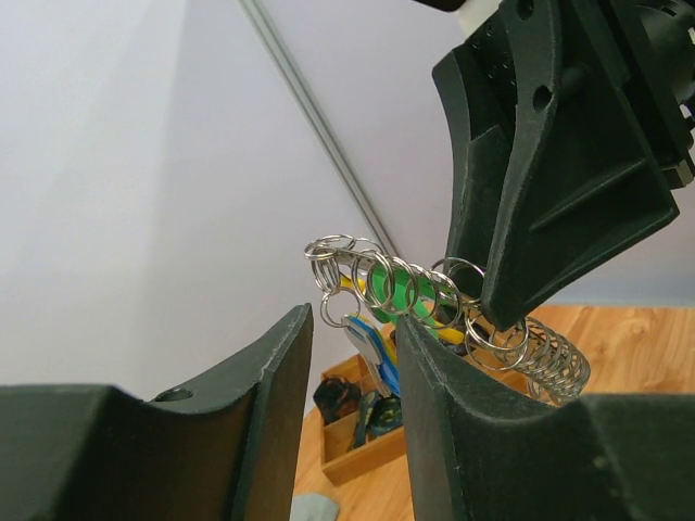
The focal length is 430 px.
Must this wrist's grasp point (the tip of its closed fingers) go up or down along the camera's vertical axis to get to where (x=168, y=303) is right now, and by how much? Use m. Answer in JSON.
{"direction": "down", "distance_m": 0.051}

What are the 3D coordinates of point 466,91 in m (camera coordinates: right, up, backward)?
(0.050, 0.076, -0.186)

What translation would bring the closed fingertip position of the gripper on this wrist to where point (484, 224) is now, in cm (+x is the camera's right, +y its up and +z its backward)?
(5.6, 3.6, -3.0)

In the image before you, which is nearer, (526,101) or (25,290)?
(526,101)

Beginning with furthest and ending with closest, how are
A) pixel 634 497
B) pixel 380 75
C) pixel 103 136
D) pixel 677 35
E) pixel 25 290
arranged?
pixel 380 75 → pixel 103 136 → pixel 25 290 → pixel 677 35 → pixel 634 497

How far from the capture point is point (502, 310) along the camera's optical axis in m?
0.147

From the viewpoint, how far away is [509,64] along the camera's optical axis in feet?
0.584

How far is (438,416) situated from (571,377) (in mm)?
129

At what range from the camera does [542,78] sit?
0.145 metres

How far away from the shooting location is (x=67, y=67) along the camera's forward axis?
66.4 cm

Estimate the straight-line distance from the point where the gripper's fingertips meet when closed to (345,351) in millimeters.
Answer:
852

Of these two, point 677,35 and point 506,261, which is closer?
point 506,261

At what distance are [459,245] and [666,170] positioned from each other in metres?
0.081

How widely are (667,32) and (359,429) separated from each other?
0.650 metres

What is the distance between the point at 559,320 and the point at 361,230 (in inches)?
19.04

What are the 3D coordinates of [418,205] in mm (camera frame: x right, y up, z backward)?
(141, 128, -930)

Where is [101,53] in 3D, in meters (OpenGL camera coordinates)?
(-0.419, 0.350, -0.695)

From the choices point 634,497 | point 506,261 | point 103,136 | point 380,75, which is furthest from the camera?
point 380,75

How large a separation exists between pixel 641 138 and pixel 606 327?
62.7cm

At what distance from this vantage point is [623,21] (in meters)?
0.146

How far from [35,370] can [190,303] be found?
247 mm

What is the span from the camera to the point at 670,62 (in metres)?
0.167

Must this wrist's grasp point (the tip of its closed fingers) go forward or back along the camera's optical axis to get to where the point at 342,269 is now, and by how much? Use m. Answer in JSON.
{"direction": "forward", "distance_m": 0.020}

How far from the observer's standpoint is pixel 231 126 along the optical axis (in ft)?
2.733

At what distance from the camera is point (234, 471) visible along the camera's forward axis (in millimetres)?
62

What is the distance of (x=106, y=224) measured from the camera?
2.277 feet

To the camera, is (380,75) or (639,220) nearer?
(639,220)
